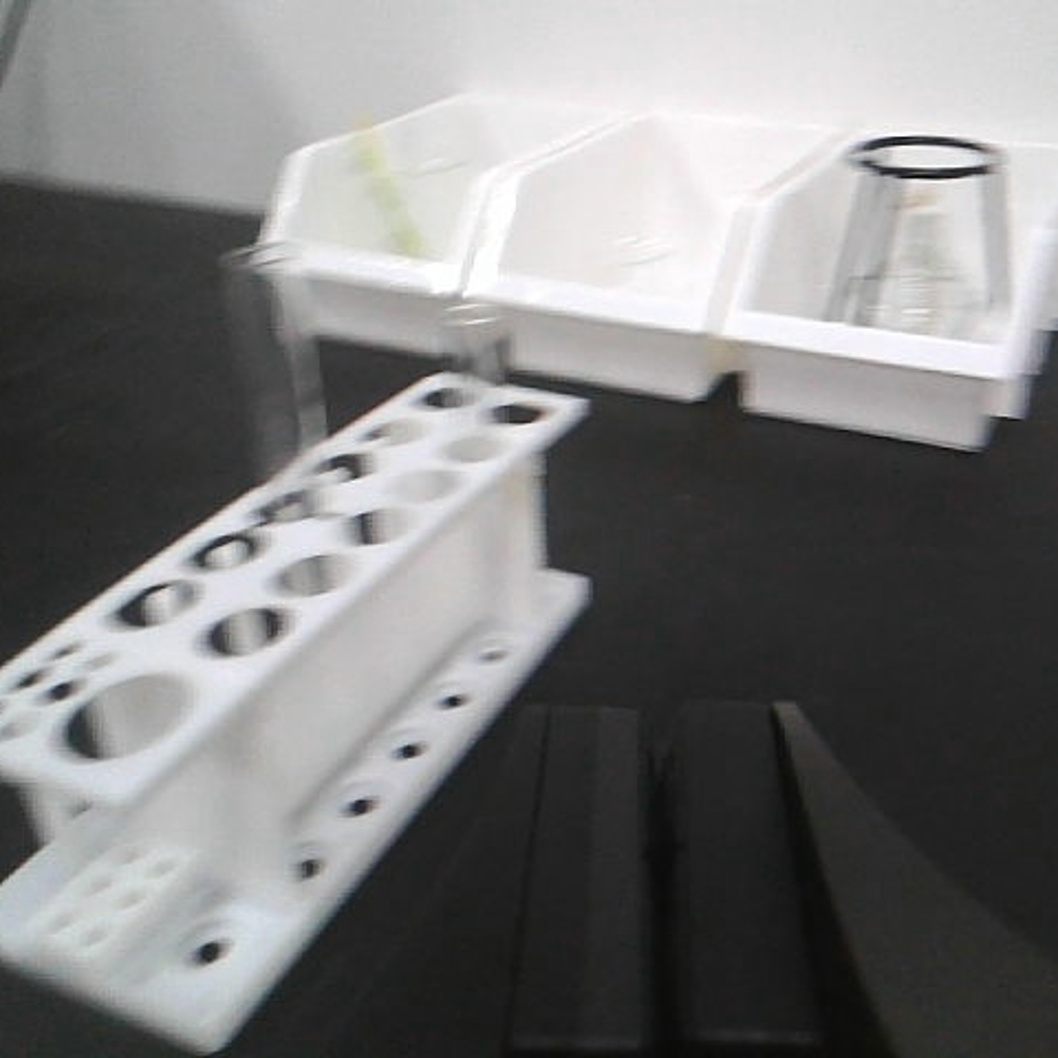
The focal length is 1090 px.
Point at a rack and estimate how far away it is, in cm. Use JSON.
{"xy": [281, 660], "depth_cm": 30.0}
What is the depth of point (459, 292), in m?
0.649
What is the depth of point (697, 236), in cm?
81.0
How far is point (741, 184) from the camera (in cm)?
78.9
